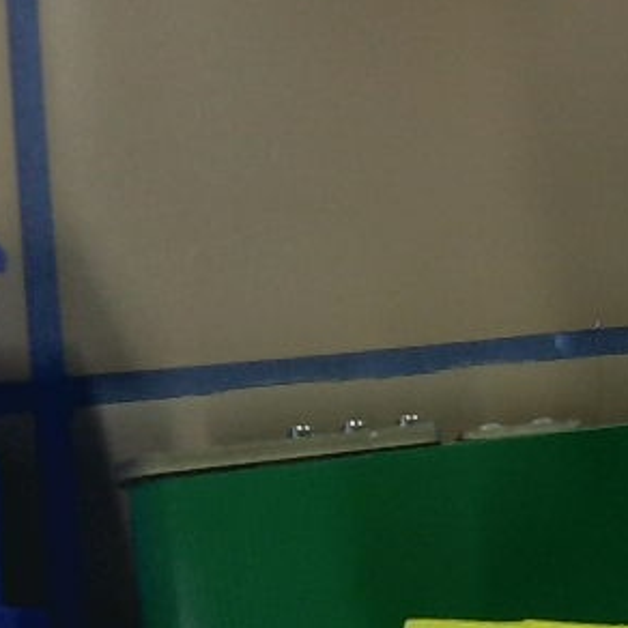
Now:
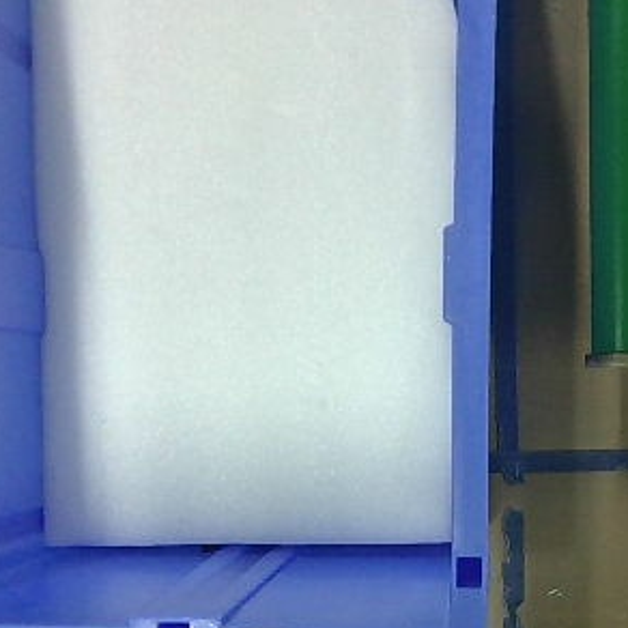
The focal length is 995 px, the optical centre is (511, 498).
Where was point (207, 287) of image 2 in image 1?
out of view
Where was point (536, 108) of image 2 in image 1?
out of view
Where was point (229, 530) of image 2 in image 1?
out of view
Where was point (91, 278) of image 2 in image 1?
out of view
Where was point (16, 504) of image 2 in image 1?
out of view
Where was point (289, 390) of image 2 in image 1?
out of view
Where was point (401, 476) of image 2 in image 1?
out of view
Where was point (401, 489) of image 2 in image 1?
out of view
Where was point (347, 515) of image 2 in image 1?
out of view
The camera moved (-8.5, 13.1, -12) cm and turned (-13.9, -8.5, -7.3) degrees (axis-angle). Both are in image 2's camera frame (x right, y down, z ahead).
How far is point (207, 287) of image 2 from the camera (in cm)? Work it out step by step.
Match in image 1: out of view, so can't triangulate
Depth ≈ 41.5 cm
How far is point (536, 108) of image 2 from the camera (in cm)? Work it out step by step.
Match in image 1: out of view, so can't triangulate
Depth ≈ 44.3 cm
